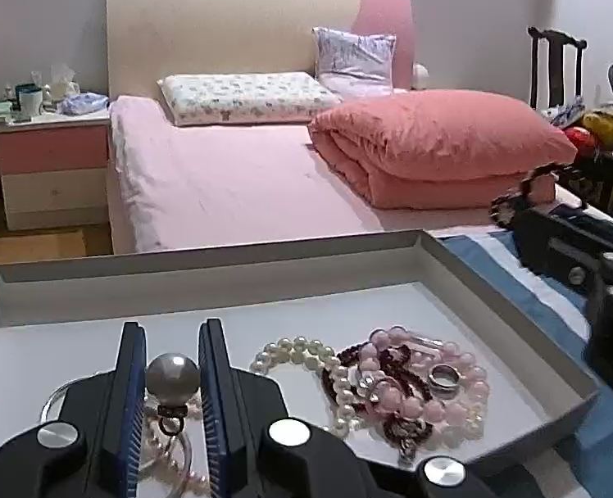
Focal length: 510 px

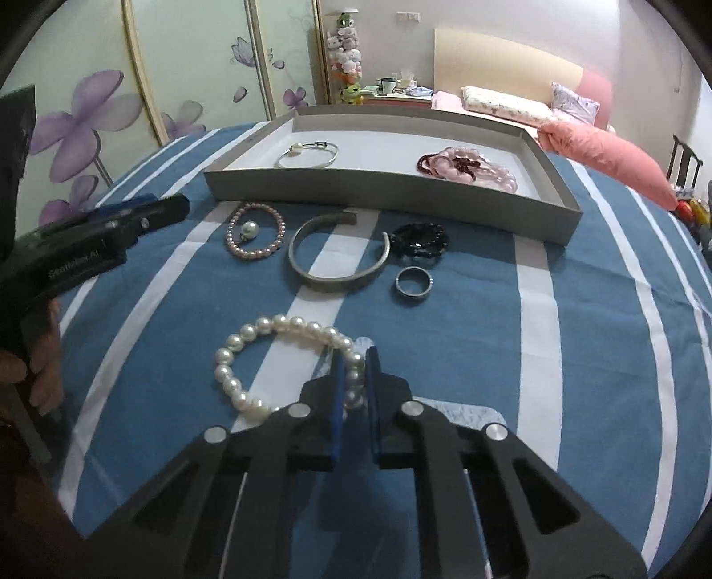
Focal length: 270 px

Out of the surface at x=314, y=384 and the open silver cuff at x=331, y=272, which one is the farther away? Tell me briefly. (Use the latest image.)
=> The open silver cuff at x=331, y=272, I'd say.
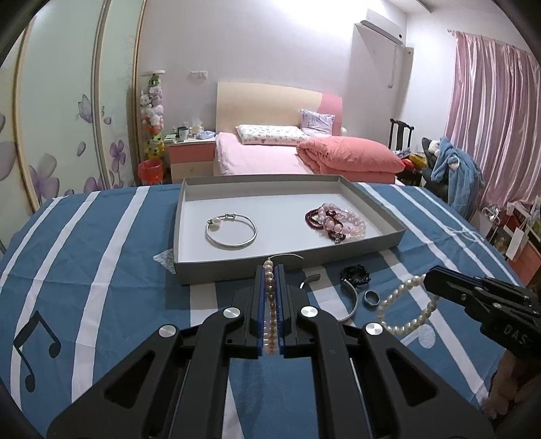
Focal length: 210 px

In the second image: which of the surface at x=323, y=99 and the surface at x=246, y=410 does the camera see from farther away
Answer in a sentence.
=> The surface at x=323, y=99 lies farther out.
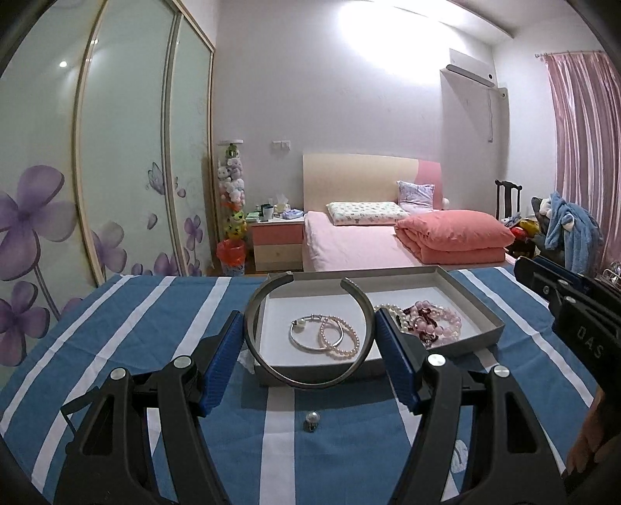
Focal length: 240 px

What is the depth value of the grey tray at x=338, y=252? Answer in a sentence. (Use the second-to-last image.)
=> I'd say 0.238 m.
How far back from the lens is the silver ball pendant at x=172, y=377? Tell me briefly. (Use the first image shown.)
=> Roughly 0.113 m.
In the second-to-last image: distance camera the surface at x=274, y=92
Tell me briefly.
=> 1.891 m, roughly.
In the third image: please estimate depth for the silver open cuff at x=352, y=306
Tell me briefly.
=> About 0.199 m from the camera.
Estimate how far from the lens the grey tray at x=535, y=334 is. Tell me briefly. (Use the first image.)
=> Around 0.297 m.
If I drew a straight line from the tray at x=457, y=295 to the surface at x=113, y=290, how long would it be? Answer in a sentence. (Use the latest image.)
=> It's about 0.670 m.
